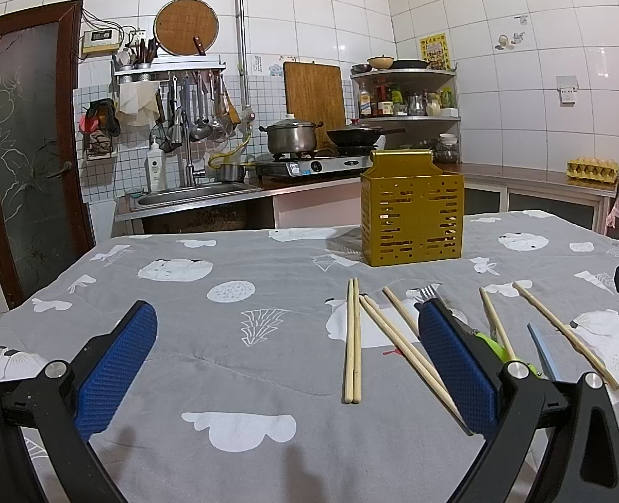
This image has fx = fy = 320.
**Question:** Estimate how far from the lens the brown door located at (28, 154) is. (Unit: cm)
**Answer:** Approximately 106.7 centimeters.

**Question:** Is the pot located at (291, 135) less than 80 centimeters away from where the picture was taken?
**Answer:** no

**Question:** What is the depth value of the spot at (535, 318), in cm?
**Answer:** Looks like 27.8 centimeters.

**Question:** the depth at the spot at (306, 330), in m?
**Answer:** Somewhere near 0.314 meters.

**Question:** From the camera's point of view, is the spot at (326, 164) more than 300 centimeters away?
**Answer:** no

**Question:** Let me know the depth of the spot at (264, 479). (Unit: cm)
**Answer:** Estimated at 15.4 centimeters.

